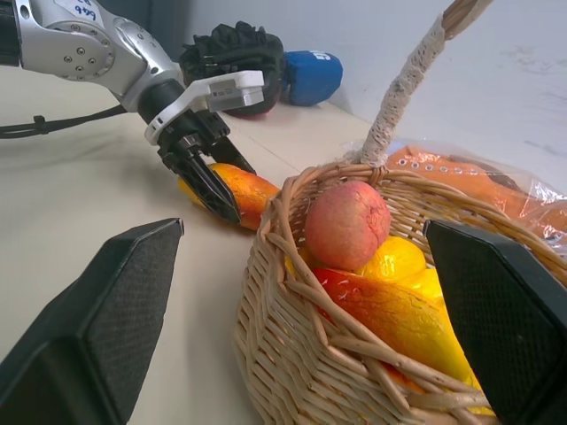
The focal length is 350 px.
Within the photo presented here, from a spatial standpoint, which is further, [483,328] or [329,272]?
[329,272]

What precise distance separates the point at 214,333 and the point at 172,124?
0.596ft

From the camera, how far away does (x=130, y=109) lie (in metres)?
0.325

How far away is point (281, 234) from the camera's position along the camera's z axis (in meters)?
0.175

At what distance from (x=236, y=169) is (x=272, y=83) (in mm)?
320

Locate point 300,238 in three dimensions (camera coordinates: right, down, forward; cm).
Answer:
(1.5, 2.0, 26.2)

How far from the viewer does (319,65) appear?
2.368 ft

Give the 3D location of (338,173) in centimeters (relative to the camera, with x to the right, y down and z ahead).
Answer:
(4.3, -2.8, 26.2)

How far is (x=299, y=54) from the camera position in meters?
0.719

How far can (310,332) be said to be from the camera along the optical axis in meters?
0.143

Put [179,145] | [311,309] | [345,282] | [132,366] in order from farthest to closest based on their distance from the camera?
[179,145] > [345,282] > [311,309] > [132,366]

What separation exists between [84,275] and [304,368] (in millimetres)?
113

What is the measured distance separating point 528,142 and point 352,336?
0.665m

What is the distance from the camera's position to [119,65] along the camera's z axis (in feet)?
0.962

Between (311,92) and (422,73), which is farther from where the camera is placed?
(311,92)

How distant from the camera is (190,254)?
283mm

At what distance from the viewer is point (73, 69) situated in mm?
278

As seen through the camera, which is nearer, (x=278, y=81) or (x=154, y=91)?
(x=154, y=91)

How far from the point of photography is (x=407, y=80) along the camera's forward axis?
0.237 metres

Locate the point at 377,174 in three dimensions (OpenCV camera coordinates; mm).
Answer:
(78, -29, 282)

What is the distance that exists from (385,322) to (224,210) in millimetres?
176

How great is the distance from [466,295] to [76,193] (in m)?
0.323

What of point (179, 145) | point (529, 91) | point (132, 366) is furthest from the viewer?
point (529, 91)
